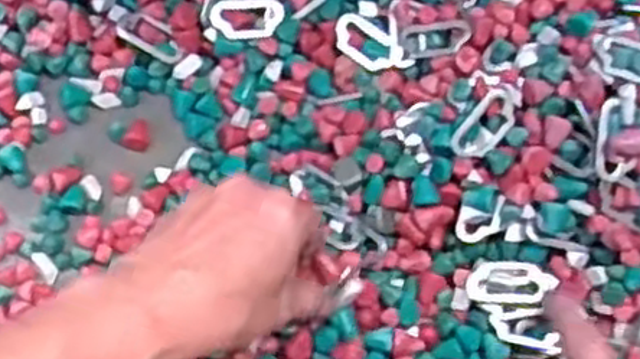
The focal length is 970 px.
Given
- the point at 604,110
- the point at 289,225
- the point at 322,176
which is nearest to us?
the point at 289,225

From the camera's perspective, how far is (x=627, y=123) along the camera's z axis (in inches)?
17.96

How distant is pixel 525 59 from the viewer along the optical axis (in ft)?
1.641

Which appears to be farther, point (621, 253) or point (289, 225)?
point (621, 253)

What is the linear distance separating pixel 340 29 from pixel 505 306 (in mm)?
171

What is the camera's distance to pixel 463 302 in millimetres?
505

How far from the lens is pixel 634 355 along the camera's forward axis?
1.602 feet

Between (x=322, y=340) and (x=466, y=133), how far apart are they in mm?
126

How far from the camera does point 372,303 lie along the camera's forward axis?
48.9 centimetres

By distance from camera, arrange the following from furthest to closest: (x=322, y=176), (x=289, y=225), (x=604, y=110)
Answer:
(x=322, y=176), (x=604, y=110), (x=289, y=225)

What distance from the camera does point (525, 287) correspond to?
19.41 inches

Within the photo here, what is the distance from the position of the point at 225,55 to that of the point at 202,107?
1.20 inches

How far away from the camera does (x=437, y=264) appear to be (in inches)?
19.98

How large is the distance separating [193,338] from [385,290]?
0.457 feet

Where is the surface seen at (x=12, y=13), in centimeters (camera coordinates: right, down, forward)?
(-16.8, -9.1, 52.7)

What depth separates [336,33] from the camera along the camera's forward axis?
53.1 cm

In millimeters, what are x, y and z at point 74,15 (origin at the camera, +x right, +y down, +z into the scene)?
(-134, -90, 527)

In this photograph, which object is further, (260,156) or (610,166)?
(260,156)

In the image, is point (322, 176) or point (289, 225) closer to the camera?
point (289, 225)

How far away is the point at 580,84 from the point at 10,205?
30.0cm

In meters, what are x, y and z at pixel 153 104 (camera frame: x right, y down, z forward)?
(-0.091, -0.041, 0.531)

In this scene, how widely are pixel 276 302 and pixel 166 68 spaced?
0.171 meters

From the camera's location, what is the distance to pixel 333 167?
50.7cm
